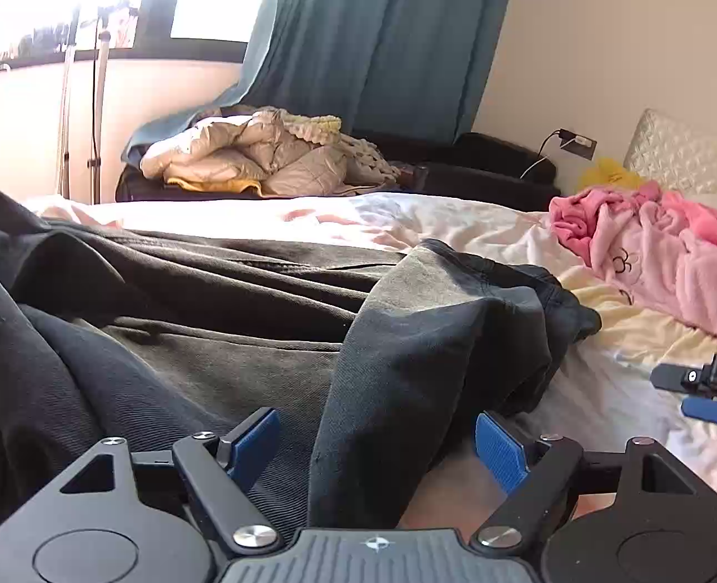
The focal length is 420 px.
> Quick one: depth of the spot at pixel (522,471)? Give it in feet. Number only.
0.3
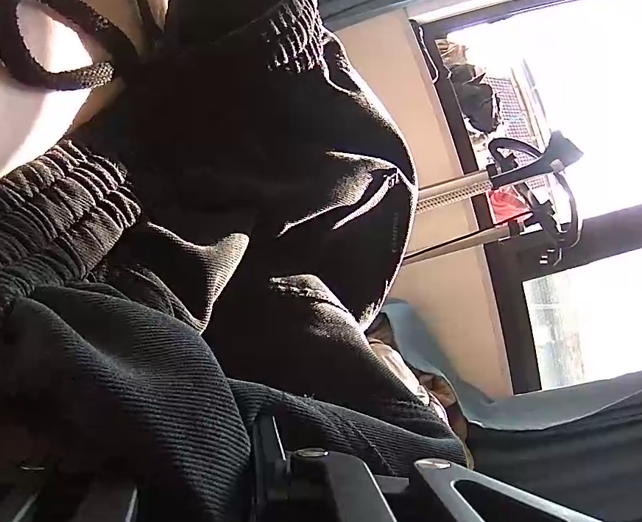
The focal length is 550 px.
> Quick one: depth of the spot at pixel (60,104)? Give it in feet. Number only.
0.6
